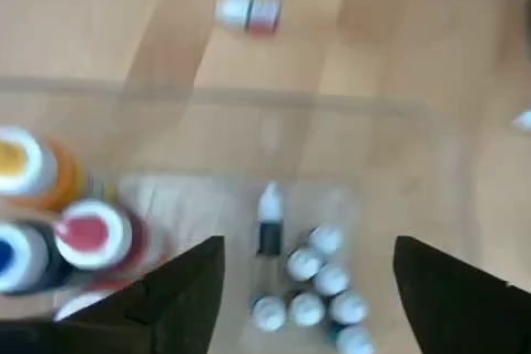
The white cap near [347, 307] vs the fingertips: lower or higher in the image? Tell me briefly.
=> The white cap near [347, 307] is lower in the image.
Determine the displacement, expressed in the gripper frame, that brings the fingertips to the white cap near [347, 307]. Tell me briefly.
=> Move the gripper 3.7 cm right, 8.4 cm down and 8.1 cm forward.
